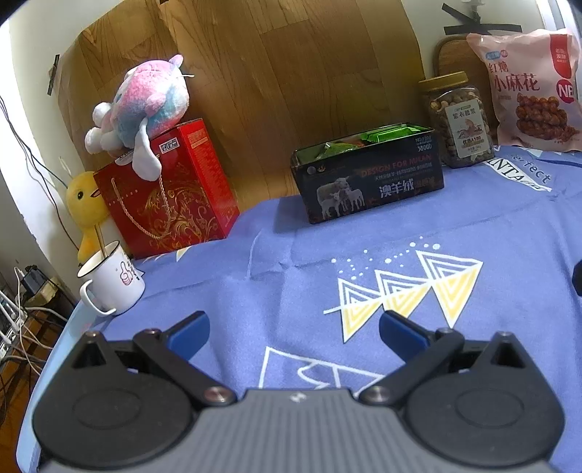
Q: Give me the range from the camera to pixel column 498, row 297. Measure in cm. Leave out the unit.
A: 16.9
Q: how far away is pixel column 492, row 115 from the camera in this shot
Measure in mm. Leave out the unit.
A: 367
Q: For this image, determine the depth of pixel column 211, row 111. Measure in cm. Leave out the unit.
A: 43.0
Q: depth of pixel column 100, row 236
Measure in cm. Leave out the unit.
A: 36.8
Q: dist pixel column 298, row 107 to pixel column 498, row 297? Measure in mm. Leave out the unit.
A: 408
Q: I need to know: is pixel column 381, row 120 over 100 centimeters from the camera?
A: No
